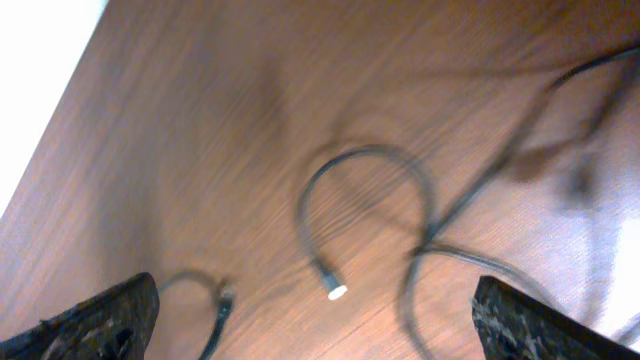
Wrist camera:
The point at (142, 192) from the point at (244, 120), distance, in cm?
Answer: 19 centimetres
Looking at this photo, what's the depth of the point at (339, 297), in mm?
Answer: 339 millimetres
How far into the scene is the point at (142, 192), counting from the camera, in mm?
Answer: 430 millimetres
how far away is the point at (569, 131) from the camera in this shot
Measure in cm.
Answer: 25 centimetres
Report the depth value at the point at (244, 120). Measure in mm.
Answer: 361 millimetres
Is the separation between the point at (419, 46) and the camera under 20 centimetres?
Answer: No
